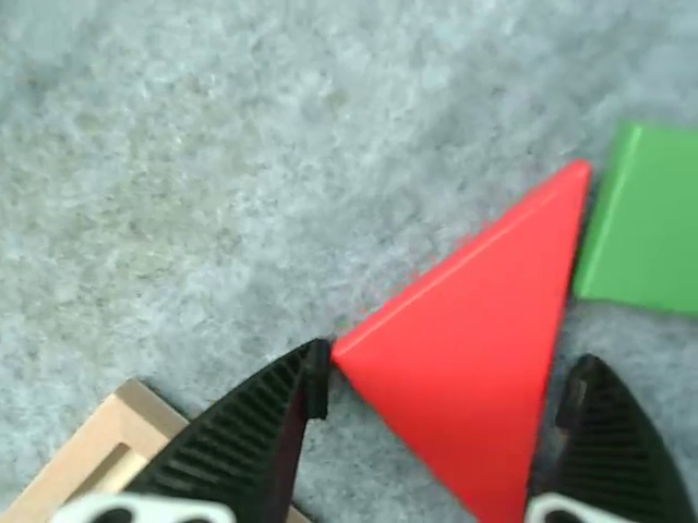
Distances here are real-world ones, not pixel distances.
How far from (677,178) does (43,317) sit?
0.148 metres

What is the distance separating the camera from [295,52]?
10.1 centimetres

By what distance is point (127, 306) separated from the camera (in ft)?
0.402

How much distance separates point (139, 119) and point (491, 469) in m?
0.110

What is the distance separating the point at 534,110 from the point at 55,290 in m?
0.120

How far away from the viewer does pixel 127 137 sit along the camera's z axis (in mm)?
110

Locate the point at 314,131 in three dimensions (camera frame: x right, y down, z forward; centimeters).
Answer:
(-1.0, -2.8, 10.5)

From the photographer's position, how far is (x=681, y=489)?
7.6 centimetres

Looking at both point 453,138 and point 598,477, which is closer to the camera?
point 598,477

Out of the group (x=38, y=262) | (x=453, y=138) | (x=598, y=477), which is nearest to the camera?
(x=598, y=477)

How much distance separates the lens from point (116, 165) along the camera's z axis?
11.2 centimetres

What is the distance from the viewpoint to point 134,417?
0.120 metres

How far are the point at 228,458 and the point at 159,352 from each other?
5.0 centimetres

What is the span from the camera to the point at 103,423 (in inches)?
4.79

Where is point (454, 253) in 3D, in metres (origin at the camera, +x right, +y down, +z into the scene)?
(0.019, -0.002, 0.104)

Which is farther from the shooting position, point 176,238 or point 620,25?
point 176,238

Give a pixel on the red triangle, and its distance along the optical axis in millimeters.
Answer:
(481, 328), 99 millimeters

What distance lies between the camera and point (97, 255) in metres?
0.119
